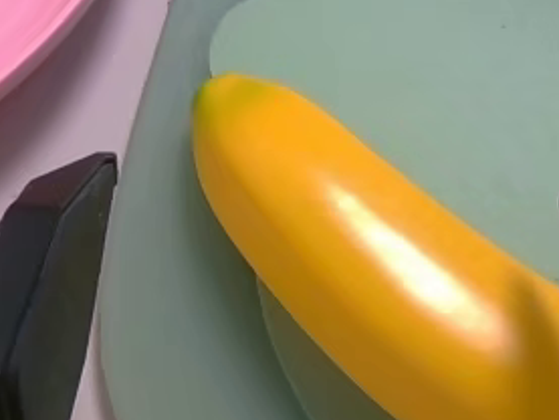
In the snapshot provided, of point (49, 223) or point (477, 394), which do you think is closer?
point (49, 223)

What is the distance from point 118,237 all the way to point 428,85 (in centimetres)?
8.1

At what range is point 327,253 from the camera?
0.465ft

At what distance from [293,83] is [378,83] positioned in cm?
2.0

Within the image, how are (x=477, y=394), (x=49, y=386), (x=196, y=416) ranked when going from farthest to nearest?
(x=196, y=416), (x=477, y=394), (x=49, y=386)

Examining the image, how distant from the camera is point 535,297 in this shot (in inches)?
5.41

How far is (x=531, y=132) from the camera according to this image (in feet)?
0.606

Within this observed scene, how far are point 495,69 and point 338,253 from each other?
0.076 m

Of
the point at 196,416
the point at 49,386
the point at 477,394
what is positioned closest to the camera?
the point at 49,386

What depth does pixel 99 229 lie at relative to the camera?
11.9cm

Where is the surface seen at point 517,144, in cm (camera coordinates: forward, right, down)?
(18.4, 5.5, -1.5)

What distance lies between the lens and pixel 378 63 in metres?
0.191

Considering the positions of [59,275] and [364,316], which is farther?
[364,316]

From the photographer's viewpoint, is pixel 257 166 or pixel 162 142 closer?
pixel 257 166

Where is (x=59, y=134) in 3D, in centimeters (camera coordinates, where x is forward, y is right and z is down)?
(18.9, -5.2, -1.8)

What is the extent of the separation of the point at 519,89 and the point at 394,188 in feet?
0.199

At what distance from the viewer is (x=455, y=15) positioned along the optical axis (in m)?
0.195

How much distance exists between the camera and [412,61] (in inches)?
7.53

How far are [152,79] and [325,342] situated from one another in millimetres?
81

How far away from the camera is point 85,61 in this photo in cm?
19.5

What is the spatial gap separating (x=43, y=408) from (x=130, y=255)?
0.088 m

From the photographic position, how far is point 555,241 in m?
0.176

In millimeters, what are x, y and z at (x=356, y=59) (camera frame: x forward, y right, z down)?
(192, 19, -37)
